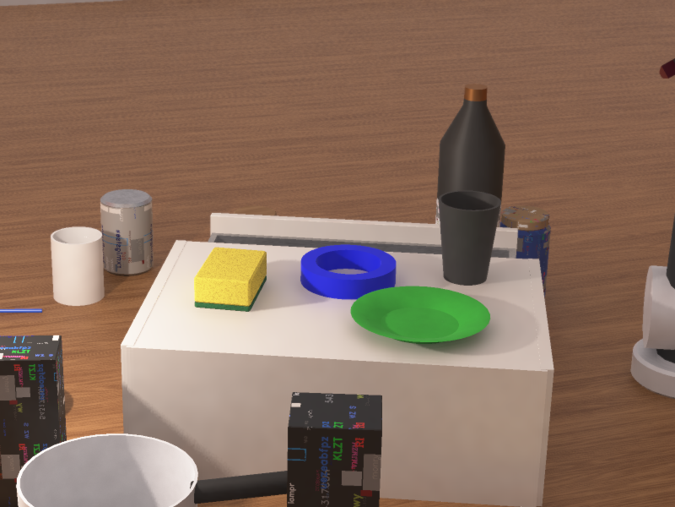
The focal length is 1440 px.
From the camera's point of view, is the cup at (467, 235) more than 1.1m away? Answer in JSON.
=> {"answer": true}
From the camera's point of view, is the plate at (420, 314) more than 2m away? Answer in JSON.
=> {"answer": false}
From the camera's point of view, is the can at (126, 232) more than 5m away? Answer in JSON.
=> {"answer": false}
From the camera's point of view, is the surface at (172, 482) more than 0.9m away? Answer in JSON.
=> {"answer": true}
From the camera's point of view, is the surface at (488, 288) more than 2m away? Answer in JSON.
=> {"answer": false}
